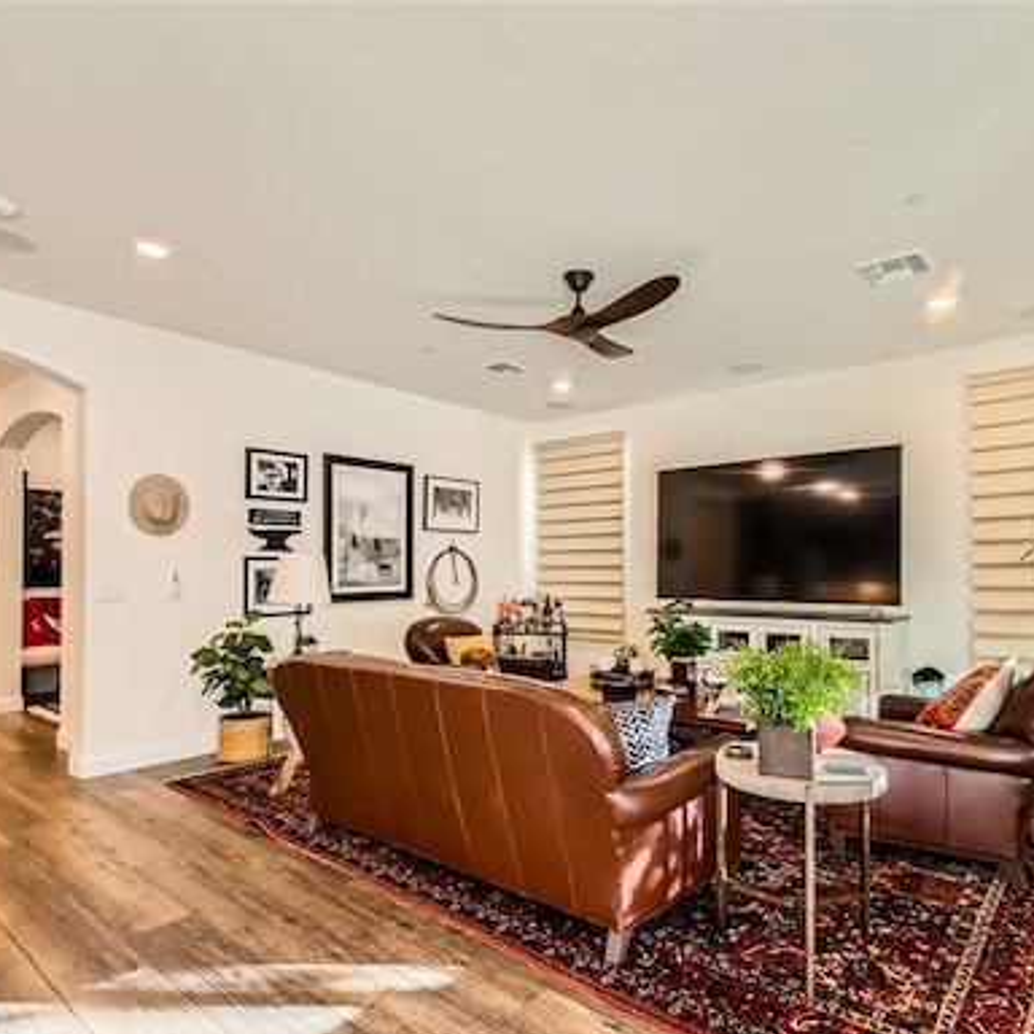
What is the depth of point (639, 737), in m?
2.377
